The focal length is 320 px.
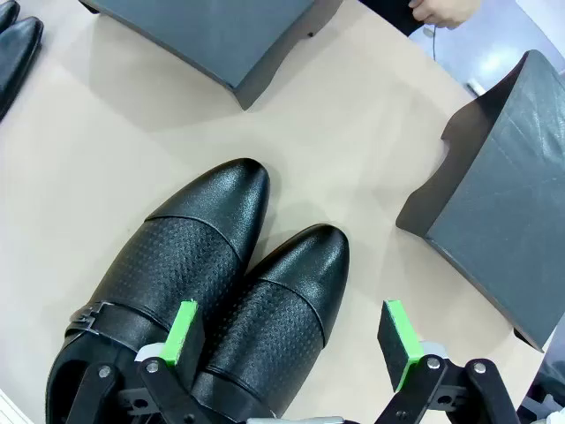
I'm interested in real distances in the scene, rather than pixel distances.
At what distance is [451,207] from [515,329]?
0.209 metres

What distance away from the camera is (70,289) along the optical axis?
0.750 feet

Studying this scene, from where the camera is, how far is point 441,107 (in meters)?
0.315

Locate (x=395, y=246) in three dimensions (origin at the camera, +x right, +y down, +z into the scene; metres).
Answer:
(0.103, 0.026, 0.281)

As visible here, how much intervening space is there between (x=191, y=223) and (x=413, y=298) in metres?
0.209

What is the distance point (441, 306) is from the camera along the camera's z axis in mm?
281

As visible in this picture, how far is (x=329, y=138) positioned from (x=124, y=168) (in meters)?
0.186

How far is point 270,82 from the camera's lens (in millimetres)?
284

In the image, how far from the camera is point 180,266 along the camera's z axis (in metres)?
0.196

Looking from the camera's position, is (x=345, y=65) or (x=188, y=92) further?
(x=345, y=65)

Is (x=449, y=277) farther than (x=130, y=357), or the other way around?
(x=449, y=277)

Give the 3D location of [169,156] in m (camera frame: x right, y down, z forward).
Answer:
(-0.097, -0.053, 0.260)

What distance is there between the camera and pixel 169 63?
27.1 centimetres

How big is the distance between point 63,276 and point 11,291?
6.6cm

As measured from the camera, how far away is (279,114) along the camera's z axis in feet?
0.921

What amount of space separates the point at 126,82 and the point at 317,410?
350 millimetres

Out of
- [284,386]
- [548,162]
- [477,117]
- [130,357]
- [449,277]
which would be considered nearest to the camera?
[130,357]

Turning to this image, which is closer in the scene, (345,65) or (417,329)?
(417,329)

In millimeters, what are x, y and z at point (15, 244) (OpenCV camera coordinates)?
(-250, 24, 223)

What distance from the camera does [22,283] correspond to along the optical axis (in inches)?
8.64

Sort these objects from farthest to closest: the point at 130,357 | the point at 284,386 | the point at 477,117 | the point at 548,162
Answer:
the point at 477,117 → the point at 548,162 → the point at 284,386 → the point at 130,357

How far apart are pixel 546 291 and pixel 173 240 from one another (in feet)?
1.078

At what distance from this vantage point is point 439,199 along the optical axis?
0.787 feet
